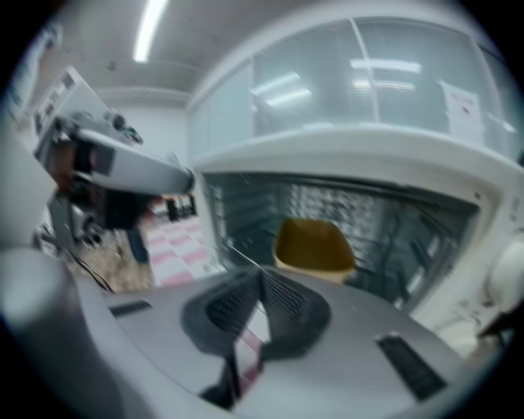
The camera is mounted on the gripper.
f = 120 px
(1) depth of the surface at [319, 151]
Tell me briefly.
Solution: Close to 6.7 cm.
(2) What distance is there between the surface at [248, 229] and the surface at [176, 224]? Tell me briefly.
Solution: The distance is about 44.2 cm.
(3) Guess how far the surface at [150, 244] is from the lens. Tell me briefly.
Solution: It's about 36.3 cm away.
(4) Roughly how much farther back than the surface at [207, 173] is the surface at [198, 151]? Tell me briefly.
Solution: 187.2 cm, approximately.
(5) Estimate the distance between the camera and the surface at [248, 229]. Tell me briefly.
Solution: About 32.7 cm from the camera.
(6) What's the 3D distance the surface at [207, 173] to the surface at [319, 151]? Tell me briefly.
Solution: roughly 20.6 cm
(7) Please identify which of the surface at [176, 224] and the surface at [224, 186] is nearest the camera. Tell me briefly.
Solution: I'd say the surface at [224, 186].
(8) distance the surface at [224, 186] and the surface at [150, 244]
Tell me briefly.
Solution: Around 40.9 cm.
